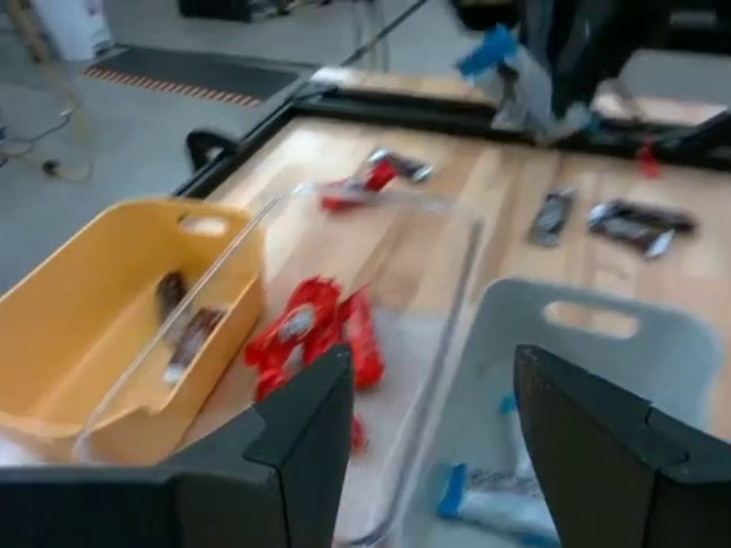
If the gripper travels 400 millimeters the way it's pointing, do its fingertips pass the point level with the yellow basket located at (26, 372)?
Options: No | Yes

Yes

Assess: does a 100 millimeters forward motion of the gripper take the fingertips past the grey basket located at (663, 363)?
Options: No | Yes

No

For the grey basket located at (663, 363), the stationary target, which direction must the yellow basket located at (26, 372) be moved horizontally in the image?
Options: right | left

right

